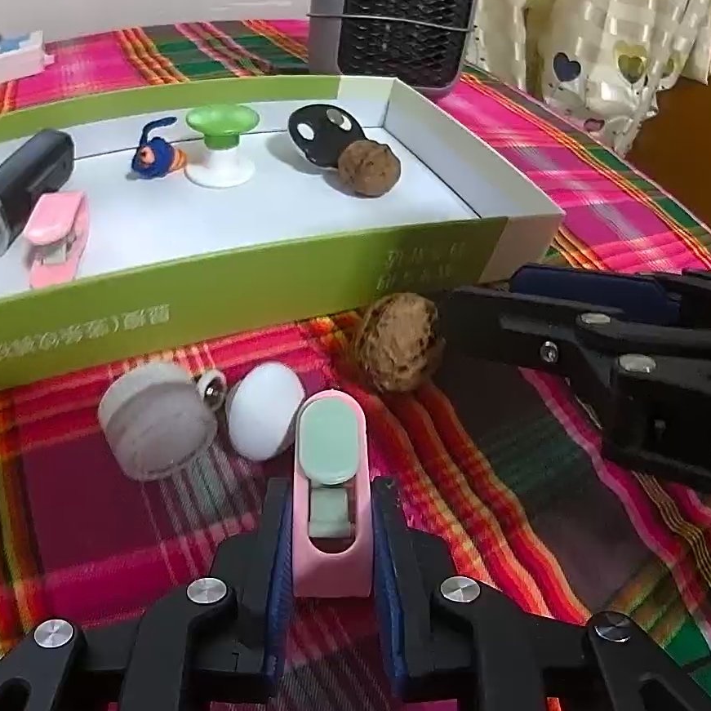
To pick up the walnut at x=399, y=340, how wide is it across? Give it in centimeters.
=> 2.5 centimeters
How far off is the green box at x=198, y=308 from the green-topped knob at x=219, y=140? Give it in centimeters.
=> 10.2 centimeters
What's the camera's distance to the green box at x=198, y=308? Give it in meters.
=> 0.142 meters
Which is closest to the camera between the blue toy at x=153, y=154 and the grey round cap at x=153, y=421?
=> The grey round cap
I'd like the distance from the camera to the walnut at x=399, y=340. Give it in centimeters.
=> 13.9 centimeters
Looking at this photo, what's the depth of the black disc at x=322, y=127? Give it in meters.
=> 0.229 meters
